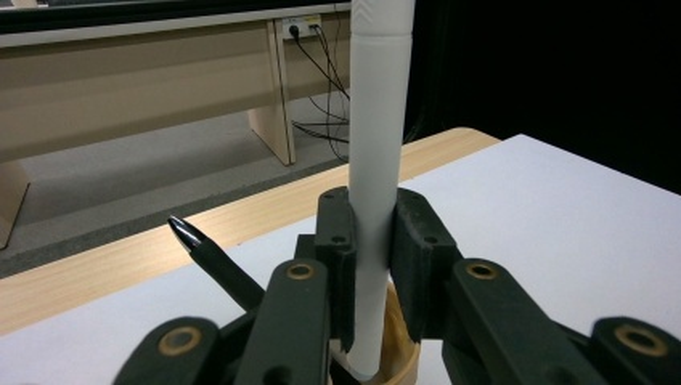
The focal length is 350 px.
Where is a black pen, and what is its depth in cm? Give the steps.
Location: (211, 259)
Edge pixels: (205, 270), (223, 252)
Apparent size = sqrt((223 - 205)^2 + (270 - 252)^2) = 25 px
True size ≈ 1.0 cm
Distance from the camera = focal length * true size / apparent size = 350 * 1.0 / 25 = 14.0 cm
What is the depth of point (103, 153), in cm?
204.5
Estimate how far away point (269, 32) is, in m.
1.450
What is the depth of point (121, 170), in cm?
187.5
